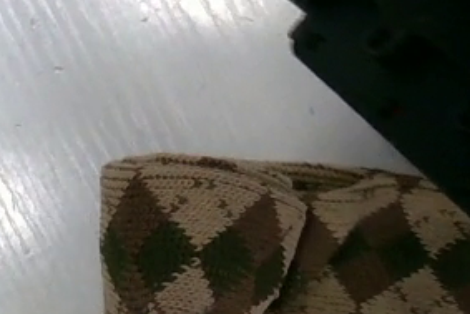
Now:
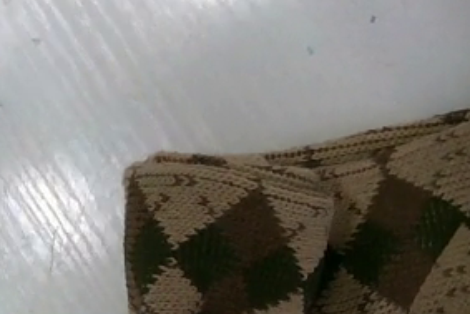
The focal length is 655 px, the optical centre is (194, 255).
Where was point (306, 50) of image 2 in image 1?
[309, 108]
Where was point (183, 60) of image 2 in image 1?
[197, 103]
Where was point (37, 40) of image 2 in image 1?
[60, 67]
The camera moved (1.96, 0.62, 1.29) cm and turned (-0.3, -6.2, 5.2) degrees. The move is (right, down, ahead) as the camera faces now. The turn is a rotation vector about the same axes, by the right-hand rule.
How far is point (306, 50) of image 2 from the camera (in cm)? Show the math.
Same point in image 1: (309, 108)
Lens distortion: small
With the camera's turn undone = (309, 108) rotated by (0.3, 6.2, -5.2) degrees = (369, 87)
Shift in x = 369 - 306 = 63 px
Pixels from centre = 369 - 194 = 175 px
Depth = (focal length × move right - pixels from centre × move ahead) / shift = (655 × 1.96 - 175 × 1.29) / 63 = (1283.8 - 225.75) / 63 = 1058.05 / 63 = 16.8 cm
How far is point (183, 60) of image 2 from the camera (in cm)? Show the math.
Same point in image 1: (197, 103)
Lens distortion: small
With the camera's turn undone = (197, 103) rotated by (0.3, 6.2, -5.2) degrees = (254, 96)
Shift in x = 254 - 183 = 71 px
Pixels from centre = 254 - 194 = 60 px
Depth = (focal length × move right - pixels from centre × move ahead) / shift = (655 × 1.96 - 60 × 1.29) / 71 = (1283.8 - 77.4) / 71 = 1206.4 / 71 = 17.0 cm
